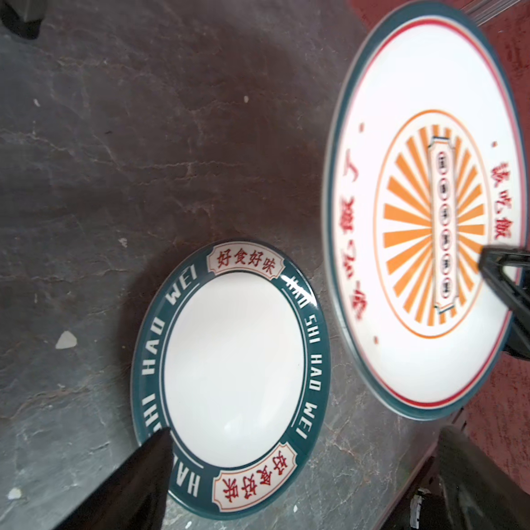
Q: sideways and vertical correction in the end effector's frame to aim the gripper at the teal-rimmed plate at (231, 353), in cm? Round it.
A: It's 5 cm left and 6 cm down in the gripper's frame.
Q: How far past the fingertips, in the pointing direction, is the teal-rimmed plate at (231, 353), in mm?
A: About 114 mm along the axis.
